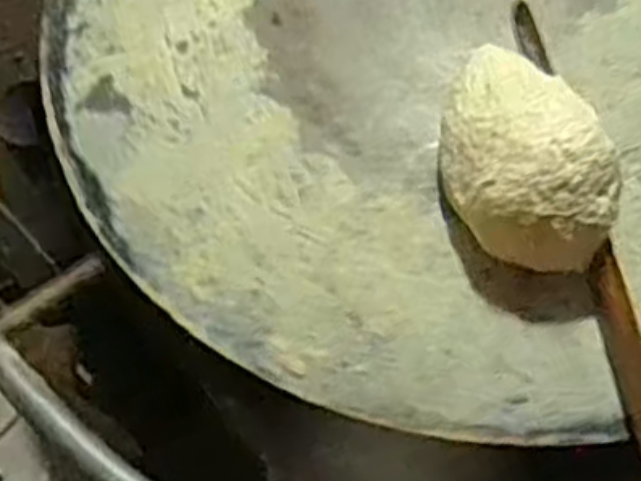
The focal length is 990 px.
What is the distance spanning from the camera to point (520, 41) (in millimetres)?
643

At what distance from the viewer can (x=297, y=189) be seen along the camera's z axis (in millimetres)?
614

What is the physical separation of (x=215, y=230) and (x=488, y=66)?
193mm

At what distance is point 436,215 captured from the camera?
59.7 cm

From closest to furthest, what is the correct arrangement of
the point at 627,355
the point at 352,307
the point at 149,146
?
1. the point at 627,355
2. the point at 352,307
3. the point at 149,146

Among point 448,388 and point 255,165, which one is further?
point 255,165

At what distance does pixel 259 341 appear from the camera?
1.874ft

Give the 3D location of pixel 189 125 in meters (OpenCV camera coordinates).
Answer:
(-0.081, -0.074, 0.647)

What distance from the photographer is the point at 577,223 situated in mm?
529

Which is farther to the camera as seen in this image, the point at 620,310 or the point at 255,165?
the point at 255,165

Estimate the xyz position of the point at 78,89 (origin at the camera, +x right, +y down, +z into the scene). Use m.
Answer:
(-0.154, -0.099, 0.668)

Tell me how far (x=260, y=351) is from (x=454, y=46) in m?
0.243

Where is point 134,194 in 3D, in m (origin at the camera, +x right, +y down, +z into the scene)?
(-0.110, -0.029, 0.625)

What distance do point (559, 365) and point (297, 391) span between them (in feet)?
0.480

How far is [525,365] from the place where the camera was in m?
0.548

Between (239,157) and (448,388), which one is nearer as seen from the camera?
(448,388)

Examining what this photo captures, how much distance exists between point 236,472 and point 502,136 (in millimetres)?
457

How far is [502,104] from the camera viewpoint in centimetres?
55.7

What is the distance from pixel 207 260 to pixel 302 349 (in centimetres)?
8.3

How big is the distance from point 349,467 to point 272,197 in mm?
353

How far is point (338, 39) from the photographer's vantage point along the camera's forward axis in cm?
66.7

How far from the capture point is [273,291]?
585 millimetres

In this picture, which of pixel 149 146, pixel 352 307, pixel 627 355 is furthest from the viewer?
pixel 149 146
